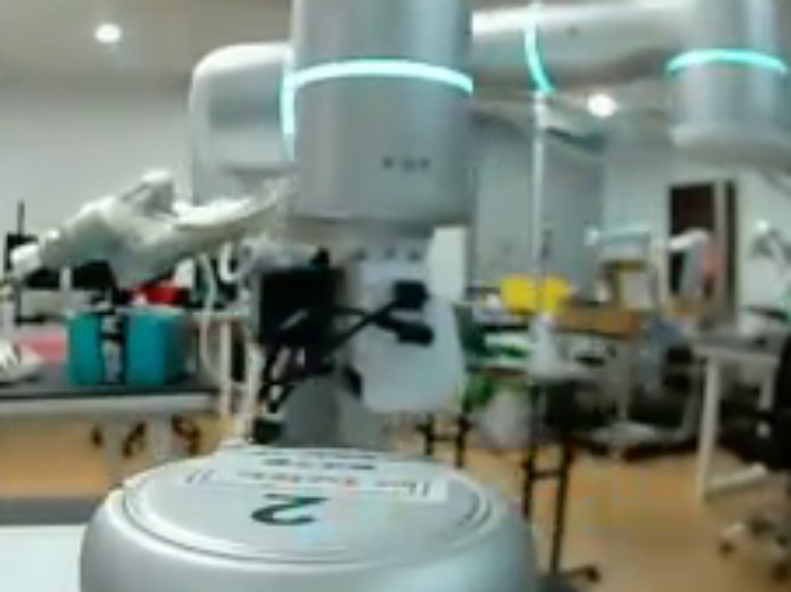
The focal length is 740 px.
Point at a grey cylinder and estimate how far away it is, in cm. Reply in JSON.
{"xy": [379, 1], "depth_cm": 34.4}
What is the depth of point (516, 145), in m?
5.00
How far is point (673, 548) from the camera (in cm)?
258.9
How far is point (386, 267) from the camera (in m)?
0.37
